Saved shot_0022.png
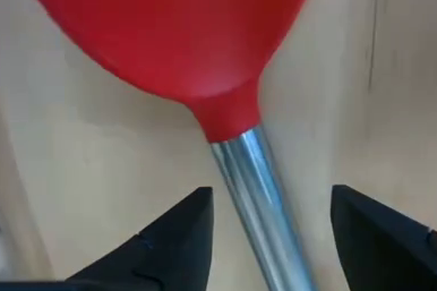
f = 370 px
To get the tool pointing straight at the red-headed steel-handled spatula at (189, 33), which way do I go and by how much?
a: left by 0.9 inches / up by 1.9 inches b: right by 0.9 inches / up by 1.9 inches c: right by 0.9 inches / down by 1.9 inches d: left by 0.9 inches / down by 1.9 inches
a
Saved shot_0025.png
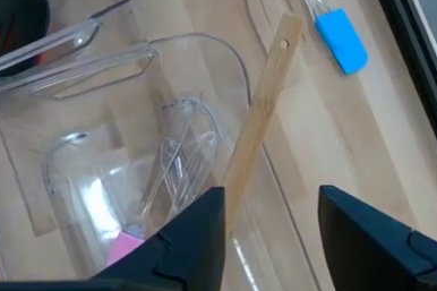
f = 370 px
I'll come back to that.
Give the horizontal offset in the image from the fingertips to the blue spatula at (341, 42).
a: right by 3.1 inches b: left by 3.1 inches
a
